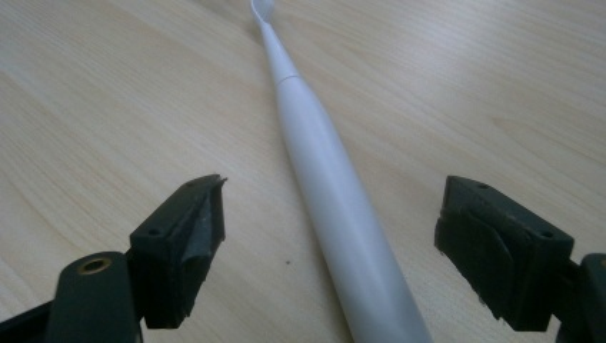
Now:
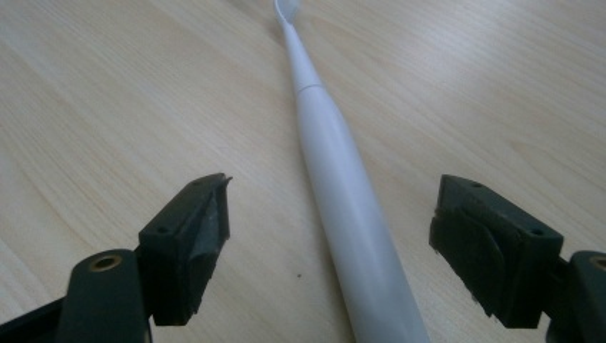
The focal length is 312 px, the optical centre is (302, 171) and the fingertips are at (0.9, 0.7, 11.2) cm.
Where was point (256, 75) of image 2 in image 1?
[237, 73]
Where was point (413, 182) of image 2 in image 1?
[399, 164]
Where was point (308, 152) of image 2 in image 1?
[289, 142]
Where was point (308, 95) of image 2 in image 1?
[286, 86]
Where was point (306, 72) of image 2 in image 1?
[283, 64]
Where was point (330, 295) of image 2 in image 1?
[320, 280]
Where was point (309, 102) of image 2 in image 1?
[288, 93]
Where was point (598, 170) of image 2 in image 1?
[595, 148]
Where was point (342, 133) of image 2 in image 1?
[321, 119]
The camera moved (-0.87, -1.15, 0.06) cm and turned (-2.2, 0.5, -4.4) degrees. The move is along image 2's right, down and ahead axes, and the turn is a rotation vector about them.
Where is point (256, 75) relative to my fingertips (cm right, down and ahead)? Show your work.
Same point in image 1: (237, 73)
Lens distortion: small
With the camera's turn undone = (237, 73) rotated by (2.2, -0.5, 4.4) degrees = (242, 55)
Disparity in y = 55 − 75 = -20 px
Pixels from centre = 55 − 171 = -116 px
Depth = (focal length × move down − pixels from centre × move ahead) / disparity = (312 × (-1.15) − (-116) × 0.06) / (-20) = (-358.8 − (-6.96)) / (-20) = -351.84 / (-20) = 17.6 cm
Right of the camera = (x − centre x) × depth / focal length = (256 − 302) × 17.6 / 312 = -2.6 cm
Down from the camera = (y − centre y) × depth / focal length = (75 − 171) × 17.6 / 312 = -5.4 cm
Offset = (right, down, depth) − fingertips = (-2.6, -5.4, 17.6) − (0.9, 0.7, 11.2) = (-3.5, -6.1, 6.4) cm
Is that point where the fingertips would close? no
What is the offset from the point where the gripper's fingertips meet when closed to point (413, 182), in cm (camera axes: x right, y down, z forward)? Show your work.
Same point in image 1: (399, 164)
Lens distortion: small
With the camera's turn undone = (399, 164) rotated by (2.2, -0.5, 4.4) degrees = (397, 159)
Disparity in y = 159 − 182 = -23 px
Pixels from centre = 159 − 171 = -12 px
Depth = (focal length × move down − pixels from centre × move ahead) / disparity = (312 × (-1.15) − (-12) × 0.06) / (-23) = (-358.8 − (-0.72)) / (-23) = -358.08 / (-23) = 15.6 cm
Right of the camera = (x − centre x) × depth / focal length = (413 − 302) × 15.6 / 312 = 5.5 cm
Down from the camera = (y − centre y) × depth / focal length = (182 − 171) × 15.6 / 312 = 0.5 cm
Offset = (right, down, depth) − fingertips = (5.5, 0.5, 15.6) − (0.9, 0.7, 11.2) = (4.6, -0.2, 4.4) cm
Is that point where the fingertips would close? no
